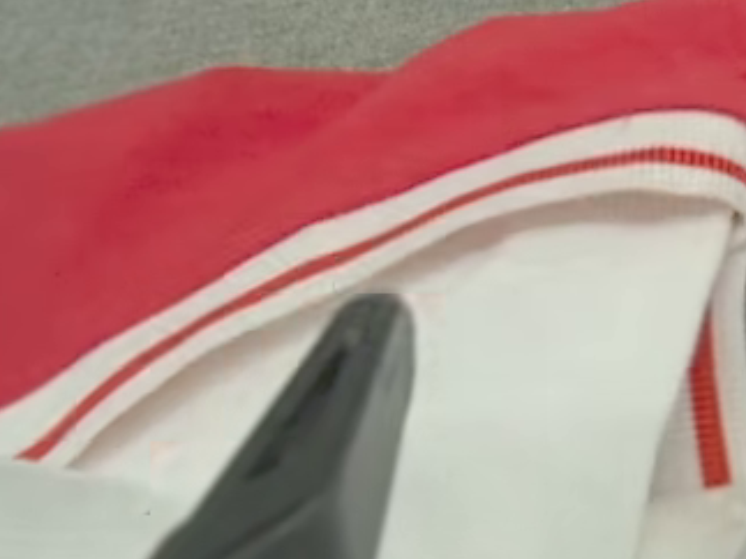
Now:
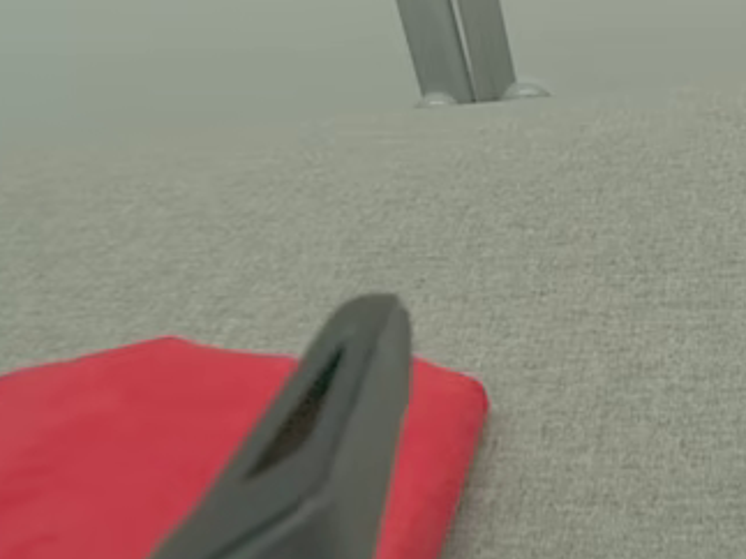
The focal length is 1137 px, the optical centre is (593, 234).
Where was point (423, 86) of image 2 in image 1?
out of view
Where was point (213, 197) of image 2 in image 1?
out of view
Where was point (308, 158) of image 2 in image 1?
out of view
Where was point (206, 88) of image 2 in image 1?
out of view
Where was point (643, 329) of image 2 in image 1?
out of view
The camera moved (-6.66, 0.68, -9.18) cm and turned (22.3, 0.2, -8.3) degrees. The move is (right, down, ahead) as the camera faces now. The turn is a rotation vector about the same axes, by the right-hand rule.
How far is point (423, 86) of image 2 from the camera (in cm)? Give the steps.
In image 1: out of view, so can't triangulate
Depth: about 85.1 cm
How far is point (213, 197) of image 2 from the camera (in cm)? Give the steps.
In image 1: out of view, so can't triangulate
Depth: about 43.8 cm
